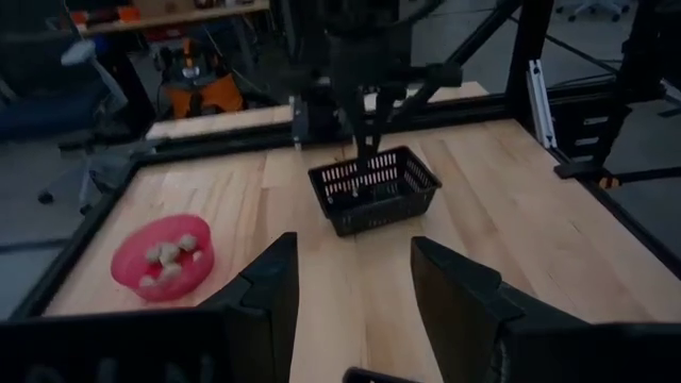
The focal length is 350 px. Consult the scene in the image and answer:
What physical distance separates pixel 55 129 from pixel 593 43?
4070mm

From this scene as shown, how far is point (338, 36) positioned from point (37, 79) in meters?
2.480

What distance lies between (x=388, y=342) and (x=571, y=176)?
0.376 m

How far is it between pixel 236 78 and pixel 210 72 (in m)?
0.472

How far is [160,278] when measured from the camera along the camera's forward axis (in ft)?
1.358

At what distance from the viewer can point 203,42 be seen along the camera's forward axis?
245.6 centimetres

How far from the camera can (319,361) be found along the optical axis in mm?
333

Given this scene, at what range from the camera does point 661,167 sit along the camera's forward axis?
5.767 feet

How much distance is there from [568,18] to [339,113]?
13.845 ft

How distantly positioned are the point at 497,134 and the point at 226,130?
0.519 meters

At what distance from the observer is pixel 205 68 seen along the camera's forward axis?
2310mm

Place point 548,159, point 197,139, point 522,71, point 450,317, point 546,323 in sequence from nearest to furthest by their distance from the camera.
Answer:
point 546,323
point 450,317
point 548,159
point 522,71
point 197,139

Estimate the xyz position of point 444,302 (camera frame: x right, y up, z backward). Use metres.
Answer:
(0.025, -0.027, -0.086)

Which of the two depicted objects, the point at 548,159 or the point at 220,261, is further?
the point at 548,159

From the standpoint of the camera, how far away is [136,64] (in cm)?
346.3

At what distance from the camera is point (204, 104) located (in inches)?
92.60

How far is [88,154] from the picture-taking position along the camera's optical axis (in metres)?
2.278

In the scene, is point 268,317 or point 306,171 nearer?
point 268,317

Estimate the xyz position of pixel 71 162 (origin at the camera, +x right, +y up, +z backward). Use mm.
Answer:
(-1937, 233, -2434)

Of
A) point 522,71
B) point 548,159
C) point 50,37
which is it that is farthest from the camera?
point 50,37

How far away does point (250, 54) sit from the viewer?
9.816 feet

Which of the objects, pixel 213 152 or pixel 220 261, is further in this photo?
pixel 213 152

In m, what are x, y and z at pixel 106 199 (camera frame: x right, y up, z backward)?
(-0.390, -0.008, -0.564)
